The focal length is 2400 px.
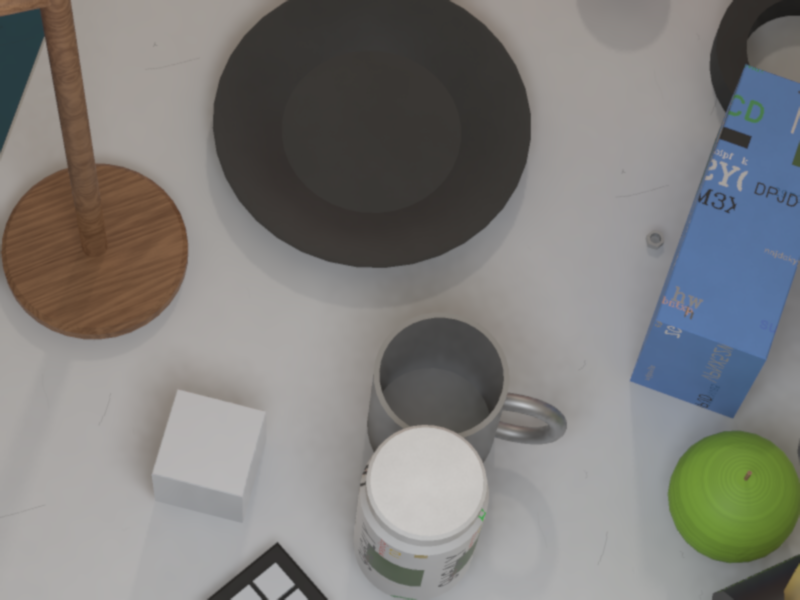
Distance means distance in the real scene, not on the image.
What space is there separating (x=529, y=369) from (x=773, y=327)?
0.514 feet

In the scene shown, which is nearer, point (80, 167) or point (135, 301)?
point (80, 167)

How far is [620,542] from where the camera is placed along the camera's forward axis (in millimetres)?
1346

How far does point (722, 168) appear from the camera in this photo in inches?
52.17

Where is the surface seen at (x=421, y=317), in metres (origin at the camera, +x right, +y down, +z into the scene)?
(0.012, 0.009, 1.299)

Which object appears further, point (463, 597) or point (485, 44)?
point (485, 44)

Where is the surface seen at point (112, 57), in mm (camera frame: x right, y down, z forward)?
(-172, -145, 1440)

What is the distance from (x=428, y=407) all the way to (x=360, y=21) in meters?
0.246

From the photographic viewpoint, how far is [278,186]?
4.606 feet

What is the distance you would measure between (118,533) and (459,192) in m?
0.282

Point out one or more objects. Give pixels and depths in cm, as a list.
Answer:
- jar (420, 512): 122.3 cm
- block (209, 455): 129.9 cm

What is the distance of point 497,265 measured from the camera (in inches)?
55.28

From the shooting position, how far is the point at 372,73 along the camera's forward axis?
1441mm

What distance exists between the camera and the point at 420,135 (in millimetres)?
1428

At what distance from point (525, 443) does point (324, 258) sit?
15.9 cm

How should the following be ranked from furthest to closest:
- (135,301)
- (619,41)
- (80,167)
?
(619,41), (135,301), (80,167)

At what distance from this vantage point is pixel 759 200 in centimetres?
131.9

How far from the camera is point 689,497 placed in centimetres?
130.1
